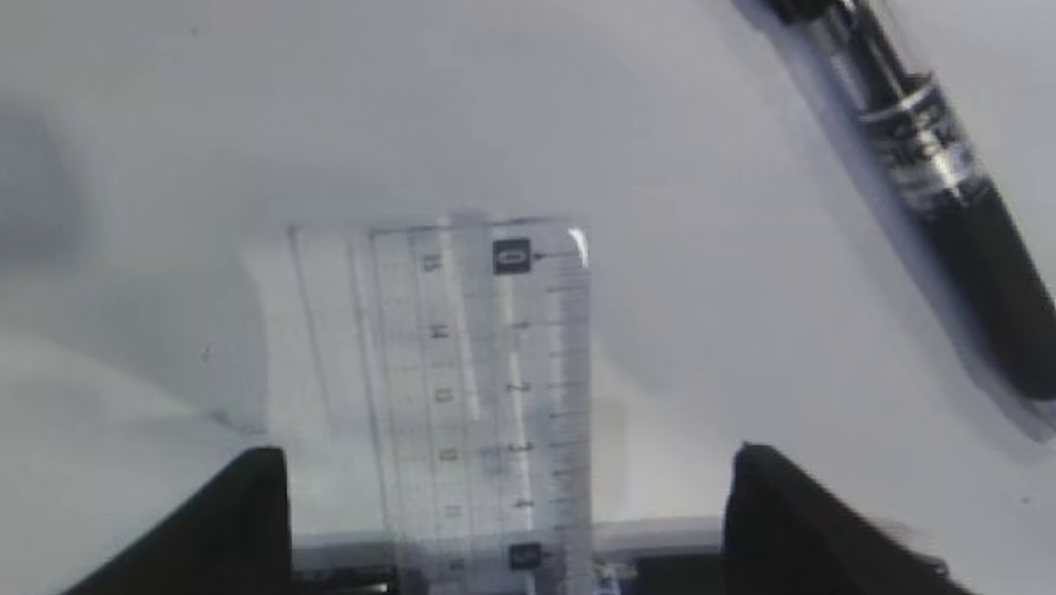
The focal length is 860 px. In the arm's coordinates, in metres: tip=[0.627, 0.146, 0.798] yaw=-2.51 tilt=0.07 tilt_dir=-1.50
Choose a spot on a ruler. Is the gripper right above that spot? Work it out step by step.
Ruler: at (484, 418)
Spot straight below the gripper: (503, 431)
Gap right in the picture ≈ -0.003 m
Gap up in the picture ≈ 0.002 m
Picture right, in the arm's axes = (cos(yaw), sin(yaw)) = (cos(-2.51), sin(-2.51)) = (-0.807, -0.590)
Picture up, in the arm's axes = (-sin(yaw), cos(yaw)) = (0.590, -0.807)
Move = gap right × picture right + gap up × picture up = -0.003 × (-0.807, -0.590) + 0.002 × (0.590, -0.807) = (0.004, 0.000) m
Goal = tip + move = (0.627, 0.146) + (0.004, 0.000) = (0.631, 0.146) m
Length of the move = √(0.004² + 0.000²) = 0.004 m
Lined up (within 0.02 m)? 0.004 < 0.02, so yes
